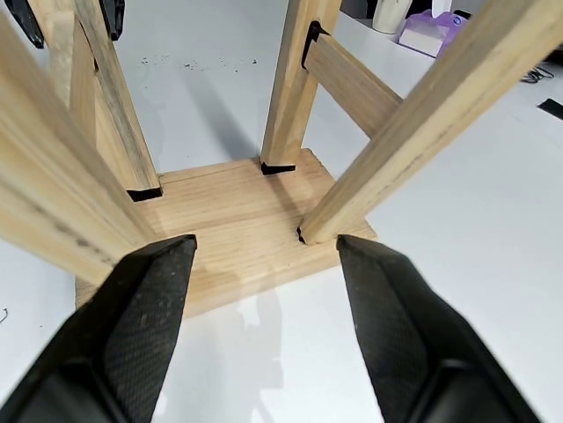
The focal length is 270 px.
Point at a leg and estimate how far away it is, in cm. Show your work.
Location: (294, 90)
Edges: (275, 76), (316, 86)
Apparent span = sqrt((316 - 275)^2 + (86 - 76)^2) = 42 px
True span: about 3.4 cm
Distance from the camera = focal length * true span / apparent span = 270 * 3.4 / 42 = 21.9 cm
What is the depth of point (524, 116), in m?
0.442
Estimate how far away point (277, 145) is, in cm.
25.2
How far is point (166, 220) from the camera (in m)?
0.221
